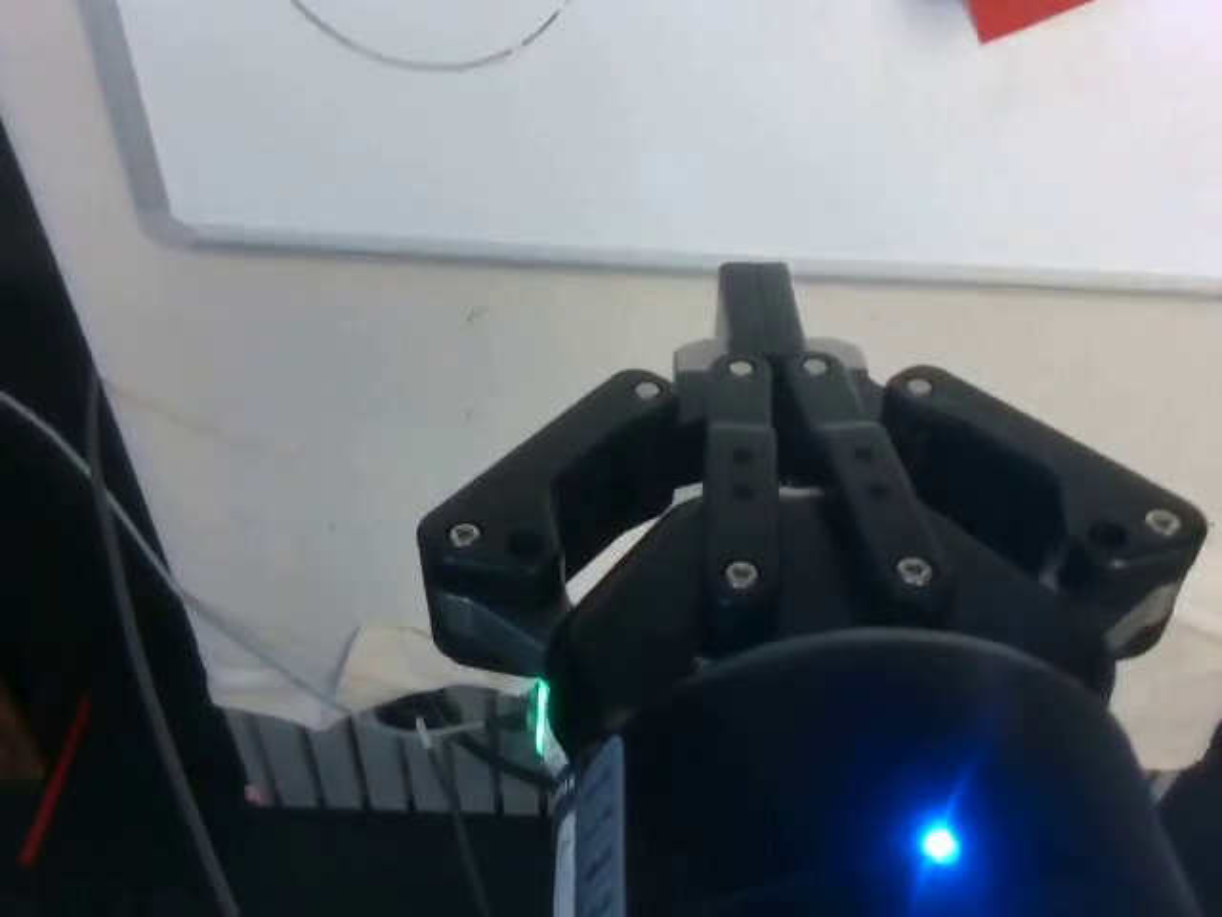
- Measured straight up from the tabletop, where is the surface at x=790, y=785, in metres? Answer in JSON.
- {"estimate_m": 0.47}
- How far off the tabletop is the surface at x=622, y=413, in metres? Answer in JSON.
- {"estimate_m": 0.39}
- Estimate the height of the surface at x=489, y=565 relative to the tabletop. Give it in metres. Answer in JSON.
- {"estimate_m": 0.42}
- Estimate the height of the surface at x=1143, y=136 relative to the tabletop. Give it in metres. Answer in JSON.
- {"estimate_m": 0.00}
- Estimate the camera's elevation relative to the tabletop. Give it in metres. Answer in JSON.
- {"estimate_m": 0.52}
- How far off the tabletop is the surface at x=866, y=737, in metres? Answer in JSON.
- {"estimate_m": 0.46}
